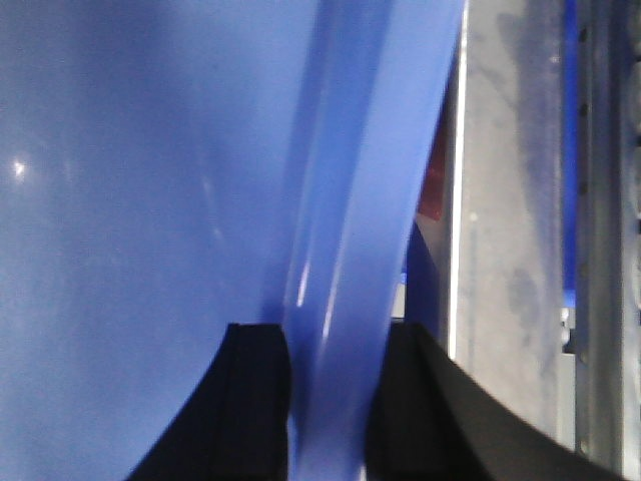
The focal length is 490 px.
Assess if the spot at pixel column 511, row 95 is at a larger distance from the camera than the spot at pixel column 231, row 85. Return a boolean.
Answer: true
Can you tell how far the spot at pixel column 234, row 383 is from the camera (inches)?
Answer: Around 3.4 inches.
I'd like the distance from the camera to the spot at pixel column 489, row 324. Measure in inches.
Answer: The depth is 7.0 inches.
